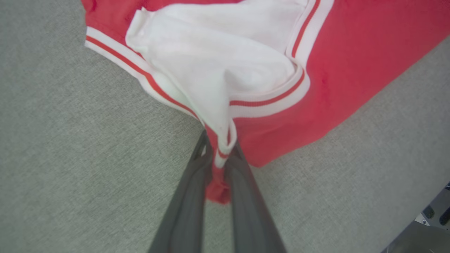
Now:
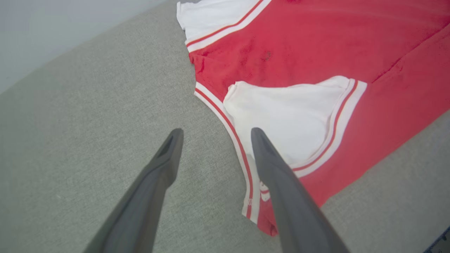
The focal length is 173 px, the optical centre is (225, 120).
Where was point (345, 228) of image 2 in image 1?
[340, 230]
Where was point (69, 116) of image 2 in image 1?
out of view
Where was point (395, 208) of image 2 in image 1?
[393, 200]
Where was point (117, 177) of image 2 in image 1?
[45, 211]
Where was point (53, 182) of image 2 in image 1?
out of view
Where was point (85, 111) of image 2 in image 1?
out of view
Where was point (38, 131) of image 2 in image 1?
out of view
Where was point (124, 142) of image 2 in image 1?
[40, 160]
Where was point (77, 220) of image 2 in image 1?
out of view
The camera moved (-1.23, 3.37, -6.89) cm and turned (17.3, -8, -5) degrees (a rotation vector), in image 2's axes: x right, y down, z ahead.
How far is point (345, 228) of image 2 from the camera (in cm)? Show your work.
Match in image 1: (340, 230)
Lens distortion: too large to triangulate
Depth ≈ 16.0 cm
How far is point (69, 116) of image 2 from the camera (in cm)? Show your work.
Match in image 1: out of view, so can't triangulate
Depth ≈ 23.0 cm
